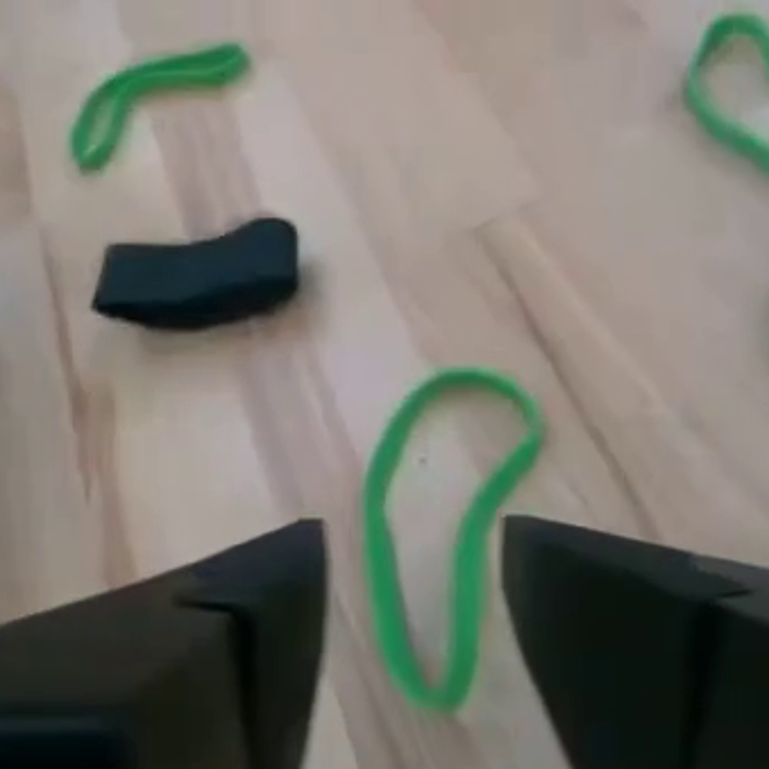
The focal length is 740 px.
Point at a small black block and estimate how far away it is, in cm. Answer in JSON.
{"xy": [200, 284], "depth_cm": 18.9}
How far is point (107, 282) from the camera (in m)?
0.196
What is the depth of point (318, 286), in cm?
19.3
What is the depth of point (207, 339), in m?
0.198
